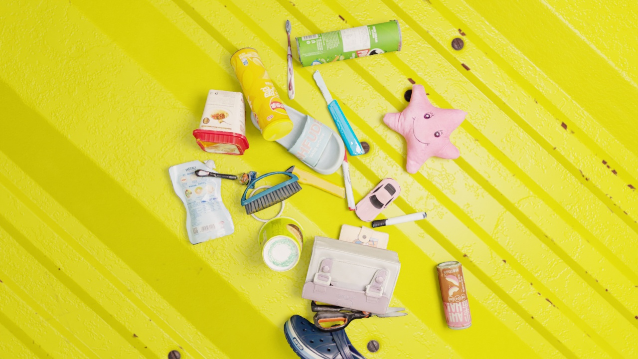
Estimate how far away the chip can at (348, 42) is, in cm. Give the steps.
Opposite edges: (297, 52), (401, 34)
Physical size across the view ≈ 24.2 cm
Size in pixels = √((401 - 297)² + (52 - 34)²) = 106 px
Focal length ≈ 460 px
Distance from the camera = focal length × physical size / size in pixels = 460 × 24.2 / 106 = 105.0 cm
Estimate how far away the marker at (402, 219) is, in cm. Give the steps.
Opposite edges: (371, 225), (426, 214)
Physical size across the view ≈ 13.1 cm
Size in pixels = √((426 - 371)² + (225 - 214)²) = 56 px
Distance from the camera = focal length × physical size / size in pixels = 460 × 13.1 / 56 = 107.6 cm
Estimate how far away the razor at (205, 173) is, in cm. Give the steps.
Opposite edges: (195, 175), (256, 177)
Physical size across the view ≈ 14.0 cm
Size in pixels = √((256 - 195)² + (177 - 175)²) = 61 px
Distance from the camera = focal length × physical size / size in pixels = 460 × 14.0 / 61 = 105.6 cm
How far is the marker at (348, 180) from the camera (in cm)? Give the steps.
Opposite edges: (344, 149), (355, 209)
Physical size across the view ≈ 14.3 cm
Size in pixels = √((355 - 344)² + (209 - 149)²) = 61 px
Distance from the camera = focal length × physical size / size in pixels = 460 × 14.3 / 61 = 107.8 cm
